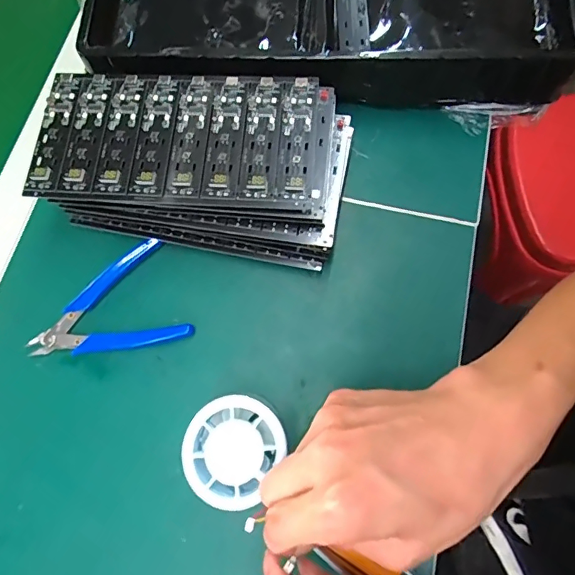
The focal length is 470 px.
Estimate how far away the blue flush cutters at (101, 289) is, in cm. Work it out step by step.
Edge pixels: (30, 354), (161, 242)
Real size ≈ 12.9 cm
Size in the image = sqrt((161 - 30)^2 + (354 - 242)^2) = 172 px
Depth = focal length * real size / size in the image = 470 * 12.9 / 172 = 35.2 cm
